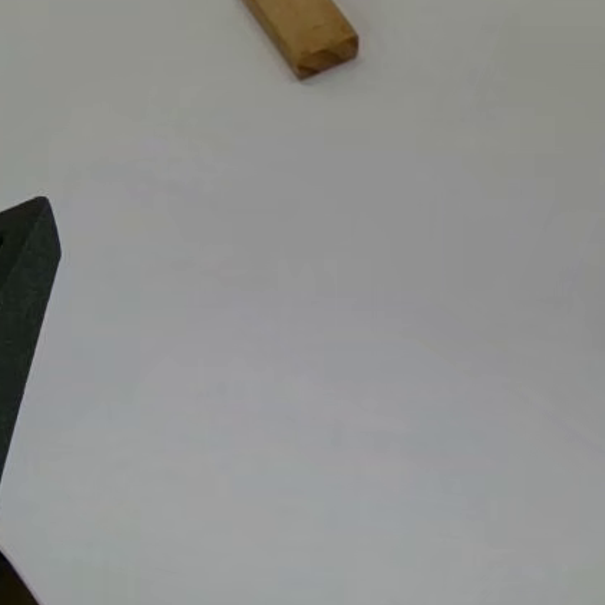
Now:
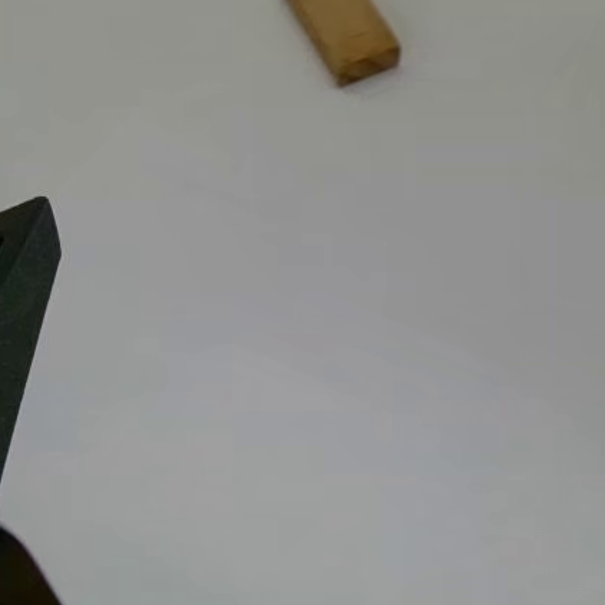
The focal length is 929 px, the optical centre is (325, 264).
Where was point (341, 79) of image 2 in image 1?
[301, 73]
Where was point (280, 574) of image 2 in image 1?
[266, 566]
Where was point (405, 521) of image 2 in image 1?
[389, 505]
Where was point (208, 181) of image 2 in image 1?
[174, 180]
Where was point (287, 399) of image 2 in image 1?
[264, 391]
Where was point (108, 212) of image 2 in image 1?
[74, 217]
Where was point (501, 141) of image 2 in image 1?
[464, 125]
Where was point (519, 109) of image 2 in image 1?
[481, 94]
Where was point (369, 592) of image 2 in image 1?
[357, 579]
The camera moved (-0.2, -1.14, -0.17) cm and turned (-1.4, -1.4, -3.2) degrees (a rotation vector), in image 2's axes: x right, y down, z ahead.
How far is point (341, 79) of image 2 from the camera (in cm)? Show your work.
Match in image 1: (301, 73)
Lens distortion: small
Without the rotation = (301, 73) rotated by (1.4, 1.4, 3.2) degrees = (335, 49)
Parallax in y = 49 - 79 = -30 px
Pixels from centre = 49 - 264 = -215 px
Depth = (focal length · move down - pixels from centre · move ahead) / parallax = (929 · (-1.14) - (-215) · (-0.17)) / (-30) = (-1059.06 - 36.55) / (-30) = -1095.61 / (-30) = 36.5 cm
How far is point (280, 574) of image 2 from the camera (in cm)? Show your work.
Match in image 1: (266, 566)
Lens distortion: small
Without the rotation = (266, 566) rotated by (1.4, 1.4, 3.2) degrees = (273, 538)
Parallax in y = 538 - 574 = -36 px
Pixels from centre = 538 - 264 = 274 px
Depth = (focal length · move down - pixels from centre · move ahead) / parallax = (929 · (-1.14) - 274 · (-0.17)) / (-36) = (-1059.06 - (-46.58)) / (-36) = -1012.48 / (-36) = 28.1 cm
